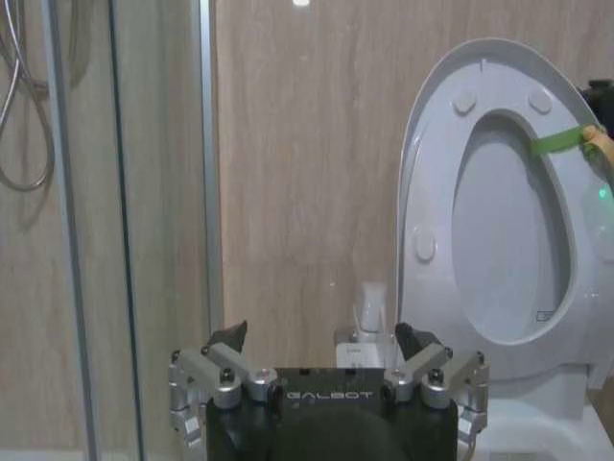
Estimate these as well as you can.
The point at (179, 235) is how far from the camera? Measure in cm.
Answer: about 76.5 cm
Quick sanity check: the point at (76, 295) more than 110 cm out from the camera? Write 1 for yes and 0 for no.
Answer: 0
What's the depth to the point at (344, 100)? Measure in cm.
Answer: about 81.5 cm
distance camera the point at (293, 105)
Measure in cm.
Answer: about 81.9 cm
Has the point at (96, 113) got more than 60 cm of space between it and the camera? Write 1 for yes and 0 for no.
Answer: 1
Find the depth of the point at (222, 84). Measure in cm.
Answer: about 81.6 cm
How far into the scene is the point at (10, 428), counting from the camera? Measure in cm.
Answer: about 89.7 cm
